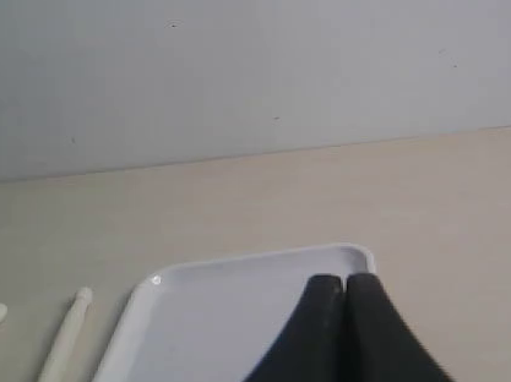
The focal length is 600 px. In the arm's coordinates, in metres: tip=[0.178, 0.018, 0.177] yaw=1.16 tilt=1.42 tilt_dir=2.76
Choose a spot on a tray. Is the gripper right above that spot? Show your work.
Tray: pixel (194, 353)
Going straight down, the gripper lands: below the image
Error right in the image: about -0.131 m
Error up in the image: about 0.208 m
Image right, in the arm's axes = (cos(yaw), sin(yaw)) = (cos(1.16), sin(1.16)) = (0.399, 0.917)
Image up, in the arm's axes = (-sin(yaw), cos(yaw)) = (-0.917, 0.399)
Move = error right * image right + error up * image up = -0.131 * (0.399, 0.917) + 0.208 * (-0.917, 0.399) = (-0.243, -0.037) m
New position = tip + move = (0.178, 0.018) + (-0.243, -0.037) = (-0.065, -0.019) m
Length of the move = sqrt((-0.243)^2 + (-0.037)^2) = 0.246 m
Lined up (within 0.02 m)? 0.246 >= 0.02, so no
